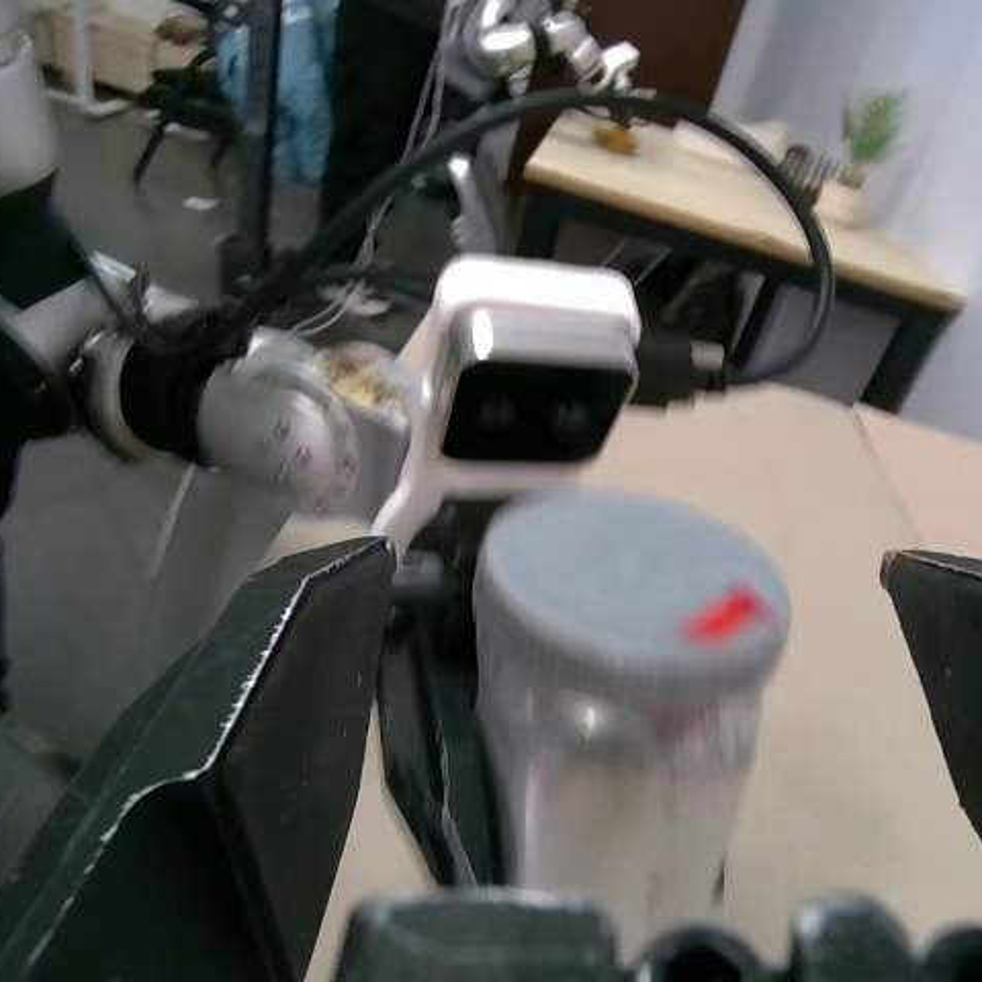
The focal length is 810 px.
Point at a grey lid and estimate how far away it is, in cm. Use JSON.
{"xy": [633, 582], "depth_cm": 11.6}
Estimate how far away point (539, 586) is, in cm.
11.3
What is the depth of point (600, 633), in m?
0.105
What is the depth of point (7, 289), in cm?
29.4
